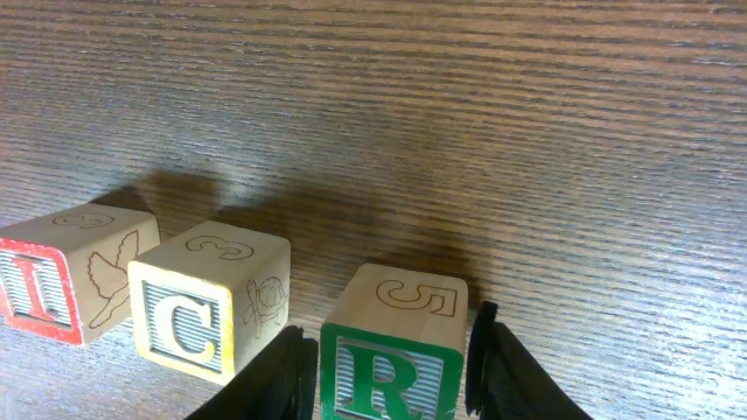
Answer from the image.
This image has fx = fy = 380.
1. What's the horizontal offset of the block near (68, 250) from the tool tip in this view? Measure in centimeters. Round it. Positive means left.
8
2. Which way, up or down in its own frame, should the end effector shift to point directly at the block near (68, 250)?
up
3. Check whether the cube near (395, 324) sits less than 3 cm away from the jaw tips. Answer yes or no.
Yes
